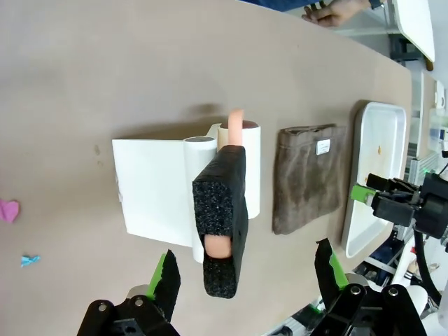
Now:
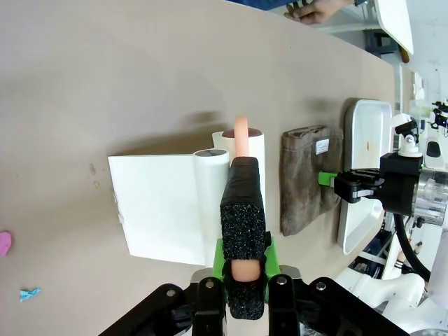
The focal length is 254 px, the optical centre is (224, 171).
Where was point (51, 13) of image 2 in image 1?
[66, 9]
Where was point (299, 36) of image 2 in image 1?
[309, 36]
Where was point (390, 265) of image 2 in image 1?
[399, 275]
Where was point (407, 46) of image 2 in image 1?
[427, 53]
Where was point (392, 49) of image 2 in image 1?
[416, 56]
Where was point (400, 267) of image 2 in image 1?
[409, 278]
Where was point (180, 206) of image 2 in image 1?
[174, 190]
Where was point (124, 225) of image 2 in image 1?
[123, 204]
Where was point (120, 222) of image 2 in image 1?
[120, 200]
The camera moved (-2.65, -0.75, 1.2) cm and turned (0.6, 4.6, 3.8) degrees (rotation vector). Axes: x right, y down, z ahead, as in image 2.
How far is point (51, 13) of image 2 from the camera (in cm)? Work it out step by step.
In image 1: (66, 9)
Lens distortion: too large to triangulate
Depth ≈ 15.0 cm
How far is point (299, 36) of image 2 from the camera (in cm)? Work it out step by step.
In image 1: (309, 36)
Lens distortion: too large to triangulate
Depth ≈ 34.5 cm
